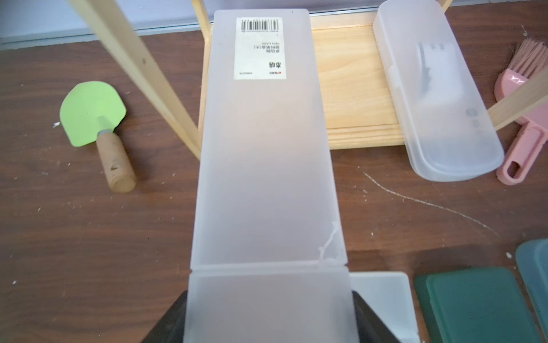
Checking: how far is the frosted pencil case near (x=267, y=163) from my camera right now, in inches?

Roughly 4.1 inches.

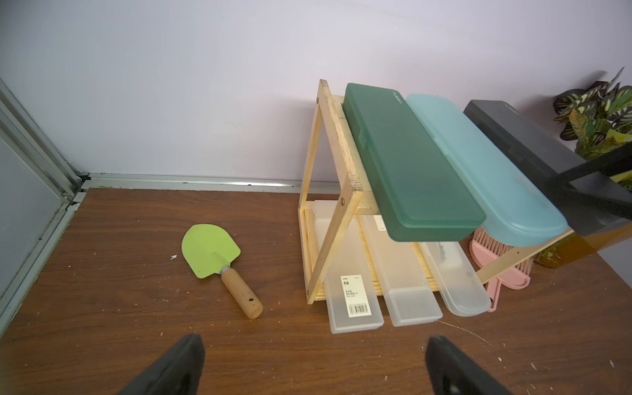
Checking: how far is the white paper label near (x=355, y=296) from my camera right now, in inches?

Roughly 12.2 inches.

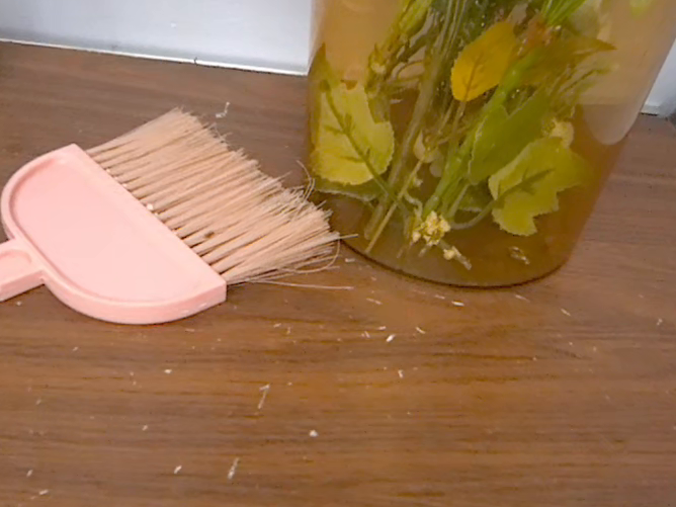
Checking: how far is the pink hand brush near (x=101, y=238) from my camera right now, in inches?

Roughly 11.8 inches.

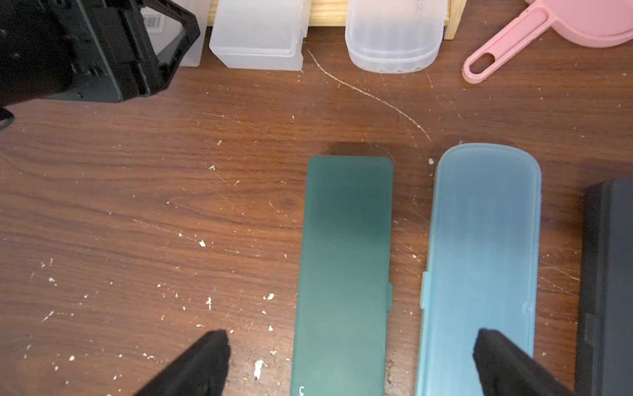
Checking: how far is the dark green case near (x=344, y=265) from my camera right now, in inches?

Roughly 8.3 inches.

